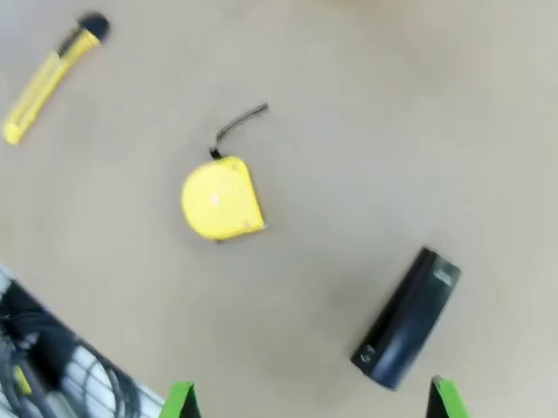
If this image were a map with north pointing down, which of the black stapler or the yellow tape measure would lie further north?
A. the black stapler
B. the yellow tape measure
A

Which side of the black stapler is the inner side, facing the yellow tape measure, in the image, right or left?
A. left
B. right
A

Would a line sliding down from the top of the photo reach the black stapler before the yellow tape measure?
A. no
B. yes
A

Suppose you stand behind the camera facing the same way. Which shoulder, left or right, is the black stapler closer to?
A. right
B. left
A

